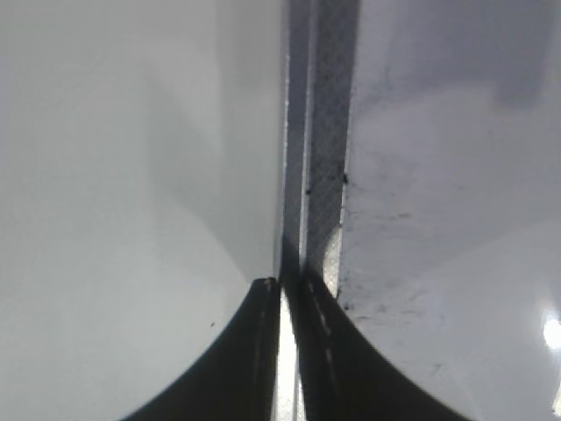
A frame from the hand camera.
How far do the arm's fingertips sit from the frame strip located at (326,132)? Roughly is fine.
5 centimeters from the fingertips.
